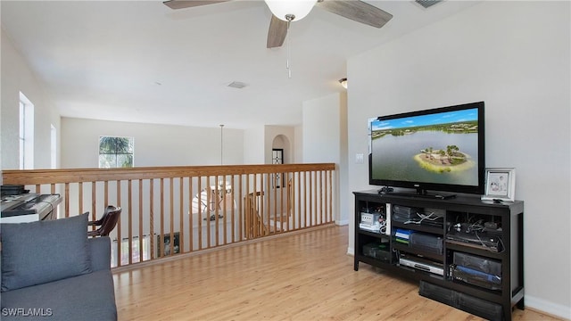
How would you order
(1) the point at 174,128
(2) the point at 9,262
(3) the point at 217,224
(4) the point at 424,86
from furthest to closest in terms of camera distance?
(1) the point at 174,128, (3) the point at 217,224, (4) the point at 424,86, (2) the point at 9,262

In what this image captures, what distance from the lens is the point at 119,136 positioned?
8398mm

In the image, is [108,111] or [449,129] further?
[108,111]

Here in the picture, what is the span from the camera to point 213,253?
3562 mm

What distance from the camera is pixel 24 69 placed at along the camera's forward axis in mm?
3457

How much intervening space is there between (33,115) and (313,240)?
4.39 meters

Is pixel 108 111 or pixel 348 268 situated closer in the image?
pixel 348 268

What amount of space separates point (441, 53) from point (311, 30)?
1241 millimetres

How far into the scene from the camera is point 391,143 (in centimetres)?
282

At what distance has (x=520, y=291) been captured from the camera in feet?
7.02

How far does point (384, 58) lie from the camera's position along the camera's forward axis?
3146mm

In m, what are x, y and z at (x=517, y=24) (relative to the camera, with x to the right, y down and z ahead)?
(1.79, -1.05, 2.20)

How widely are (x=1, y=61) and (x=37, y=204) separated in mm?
1619

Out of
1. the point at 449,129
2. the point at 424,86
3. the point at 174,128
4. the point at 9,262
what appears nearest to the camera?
the point at 9,262

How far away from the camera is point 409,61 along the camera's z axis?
9.58 ft

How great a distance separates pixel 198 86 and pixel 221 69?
3.30 ft

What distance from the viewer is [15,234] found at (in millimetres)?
1576

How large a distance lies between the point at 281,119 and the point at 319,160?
117 inches

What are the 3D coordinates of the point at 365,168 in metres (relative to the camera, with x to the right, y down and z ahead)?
(0.95, 0.10, 3.36)

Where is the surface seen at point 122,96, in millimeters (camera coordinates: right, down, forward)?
(-3073, -1204, 5352)

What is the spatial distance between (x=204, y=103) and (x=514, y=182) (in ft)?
17.9

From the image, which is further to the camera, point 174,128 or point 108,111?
point 174,128

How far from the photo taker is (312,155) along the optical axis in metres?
5.92
